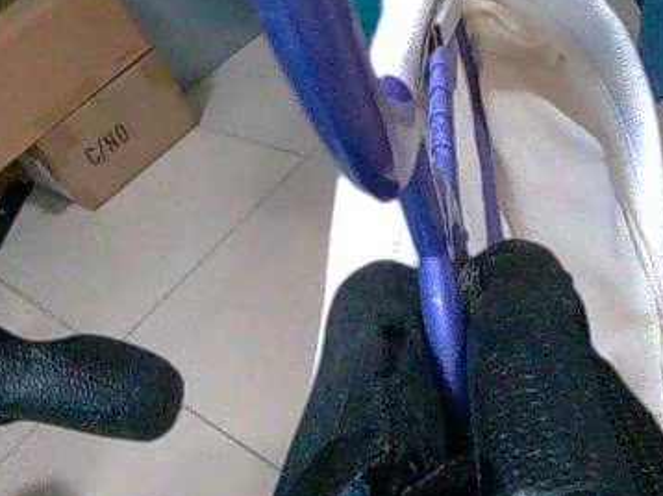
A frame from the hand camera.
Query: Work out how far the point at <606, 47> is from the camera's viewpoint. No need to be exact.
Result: about 17 cm
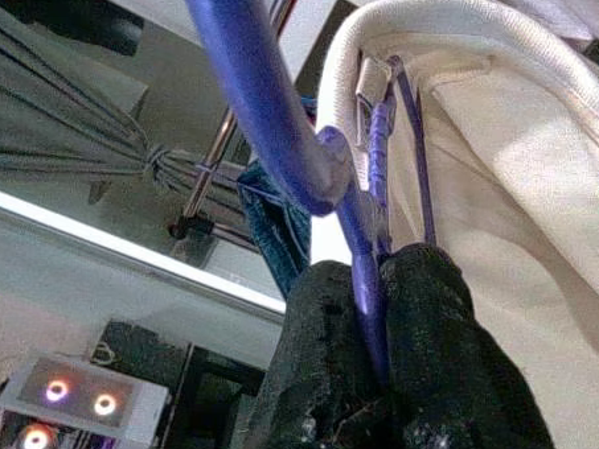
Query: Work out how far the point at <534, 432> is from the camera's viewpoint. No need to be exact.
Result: about 6 cm
